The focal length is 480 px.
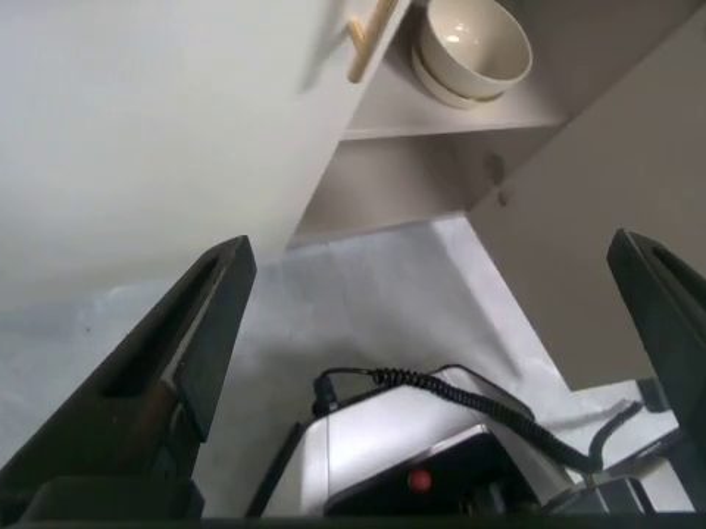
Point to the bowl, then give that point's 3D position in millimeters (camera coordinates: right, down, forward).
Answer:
(471, 47), at (165, -301, 654)

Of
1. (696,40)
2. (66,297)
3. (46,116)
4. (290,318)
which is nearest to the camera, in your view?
(46,116)

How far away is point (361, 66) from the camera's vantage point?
14.40 inches

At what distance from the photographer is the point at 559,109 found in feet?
2.235

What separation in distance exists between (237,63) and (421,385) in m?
0.446

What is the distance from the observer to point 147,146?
40.3 centimetres

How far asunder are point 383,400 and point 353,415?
4.3 cm

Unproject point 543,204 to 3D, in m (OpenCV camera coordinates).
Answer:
(0.309, -0.097, 0.753)

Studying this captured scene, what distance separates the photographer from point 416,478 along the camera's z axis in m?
0.589

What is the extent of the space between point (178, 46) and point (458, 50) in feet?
1.476

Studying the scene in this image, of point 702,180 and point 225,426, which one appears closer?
point 702,180

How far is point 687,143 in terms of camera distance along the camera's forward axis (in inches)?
21.43

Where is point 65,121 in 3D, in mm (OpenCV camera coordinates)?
(-196, -98, 347)

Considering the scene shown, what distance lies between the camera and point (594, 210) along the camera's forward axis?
680 mm

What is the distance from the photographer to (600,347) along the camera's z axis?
2.456 ft

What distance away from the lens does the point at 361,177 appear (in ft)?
2.800

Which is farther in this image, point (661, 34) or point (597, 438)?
point (597, 438)

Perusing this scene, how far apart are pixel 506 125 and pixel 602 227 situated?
209 mm
